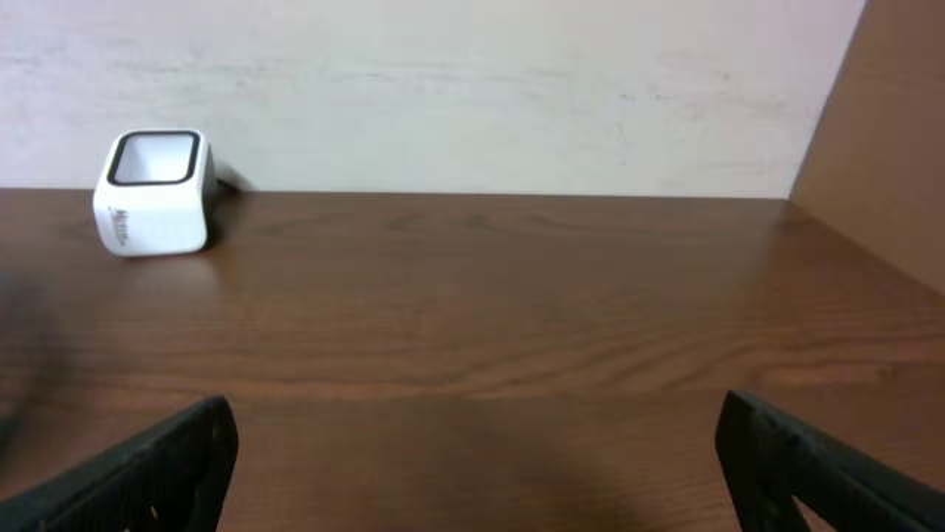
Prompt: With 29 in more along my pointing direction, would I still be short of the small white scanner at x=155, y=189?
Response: No.

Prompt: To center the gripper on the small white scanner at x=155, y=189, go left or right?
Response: Measured against the claw, the small white scanner at x=155, y=189 lies left.

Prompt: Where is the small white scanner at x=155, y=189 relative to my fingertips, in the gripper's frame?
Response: The fingertips will meet the small white scanner at x=155, y=189 after a gripper-frame move of 11.1 in to the left, 1.8 in down and 13.3 in forward.

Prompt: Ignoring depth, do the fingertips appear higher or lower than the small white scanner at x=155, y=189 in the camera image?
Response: In the camera image, the fingertips appear lower than the small white scanner at x=155, y=189.

